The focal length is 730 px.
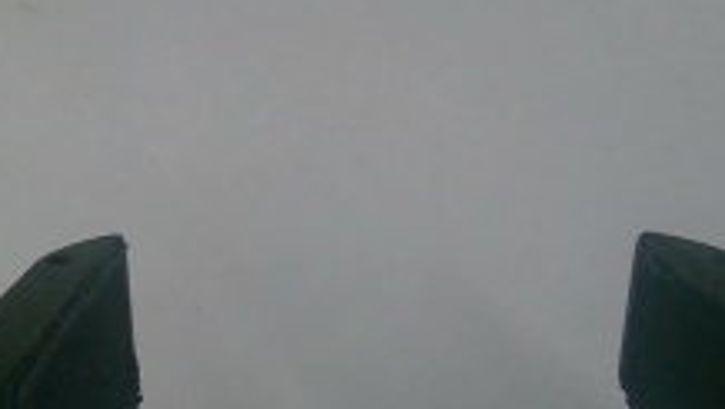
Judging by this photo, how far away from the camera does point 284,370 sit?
16.8cm

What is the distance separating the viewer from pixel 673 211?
212mm

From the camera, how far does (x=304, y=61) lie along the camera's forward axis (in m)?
0.24

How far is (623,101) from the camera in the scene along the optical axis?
0.24 metres

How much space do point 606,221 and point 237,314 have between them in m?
0.11

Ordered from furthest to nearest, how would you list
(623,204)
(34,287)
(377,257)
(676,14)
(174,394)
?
(676,14) → (623,204) → (377,257) → (174,394) → (34,287)

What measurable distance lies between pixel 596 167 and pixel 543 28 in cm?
6.6

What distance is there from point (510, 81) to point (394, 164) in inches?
2.21

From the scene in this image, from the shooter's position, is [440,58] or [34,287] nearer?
[34,287]

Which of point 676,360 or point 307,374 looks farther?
point 307,374

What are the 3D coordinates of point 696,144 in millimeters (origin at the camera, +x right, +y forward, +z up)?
(103, 231, 18)

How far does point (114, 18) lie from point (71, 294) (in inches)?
7.33

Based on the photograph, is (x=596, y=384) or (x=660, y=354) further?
(x=596, y=384)

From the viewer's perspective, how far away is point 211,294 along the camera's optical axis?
17.9 centimetres

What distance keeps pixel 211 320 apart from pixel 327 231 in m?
0.04

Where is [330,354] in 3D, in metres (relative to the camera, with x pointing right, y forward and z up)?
(-0.008, 0.172, -0.036)

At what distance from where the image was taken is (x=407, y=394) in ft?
0.55

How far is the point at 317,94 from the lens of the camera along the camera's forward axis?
0.748 feet

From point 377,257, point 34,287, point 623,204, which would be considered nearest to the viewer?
point 34,287

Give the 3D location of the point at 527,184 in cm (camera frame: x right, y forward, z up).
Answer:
(4.7, 21.3, 0.6)

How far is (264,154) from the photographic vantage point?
0.688 feet

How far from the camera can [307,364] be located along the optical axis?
170 millimetres

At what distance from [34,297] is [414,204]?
0.444 feet
